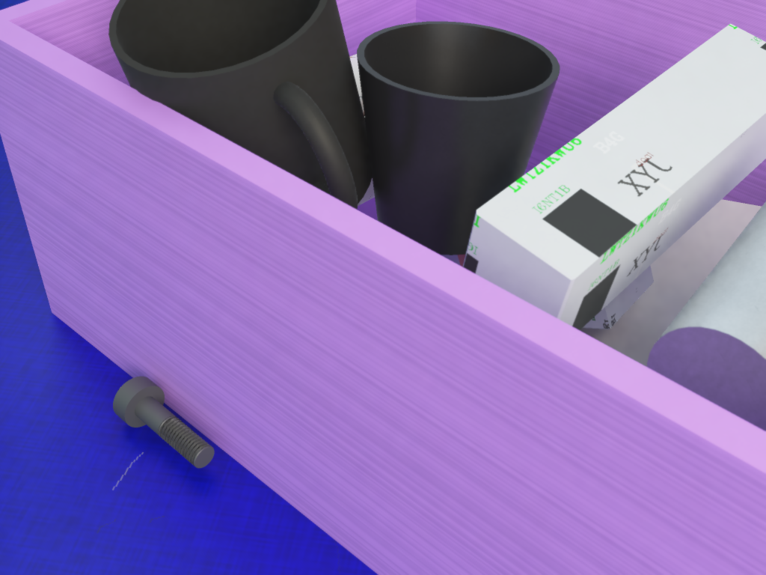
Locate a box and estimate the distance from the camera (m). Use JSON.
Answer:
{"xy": [627, 183], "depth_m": 0.345}

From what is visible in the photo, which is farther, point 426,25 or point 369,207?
point 369,207

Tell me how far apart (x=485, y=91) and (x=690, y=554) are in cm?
23.6

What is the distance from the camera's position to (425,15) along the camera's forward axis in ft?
2.082

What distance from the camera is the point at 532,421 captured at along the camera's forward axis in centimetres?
28.6

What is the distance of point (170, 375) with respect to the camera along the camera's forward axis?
1.513ft

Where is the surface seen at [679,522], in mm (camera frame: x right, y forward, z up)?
(80, 262, -63)

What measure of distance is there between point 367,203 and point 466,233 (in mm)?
211

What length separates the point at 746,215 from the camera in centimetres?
49.3

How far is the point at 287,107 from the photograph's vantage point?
0.358 metres

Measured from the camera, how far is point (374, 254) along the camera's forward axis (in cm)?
30.1

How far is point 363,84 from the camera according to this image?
0.389 meters

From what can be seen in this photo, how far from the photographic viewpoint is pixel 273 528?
0.426 m

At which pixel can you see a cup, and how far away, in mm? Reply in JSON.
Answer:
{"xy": [445, 135], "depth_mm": 373}

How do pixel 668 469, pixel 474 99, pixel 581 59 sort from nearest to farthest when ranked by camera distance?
pixel 668 469
pixel 474 99
pixel 581 59

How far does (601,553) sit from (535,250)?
9.7 centimetres

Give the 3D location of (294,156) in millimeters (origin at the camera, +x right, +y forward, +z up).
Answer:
(-36, 392, 53)

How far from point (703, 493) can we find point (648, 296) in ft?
0.668

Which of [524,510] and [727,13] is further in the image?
[727,13]
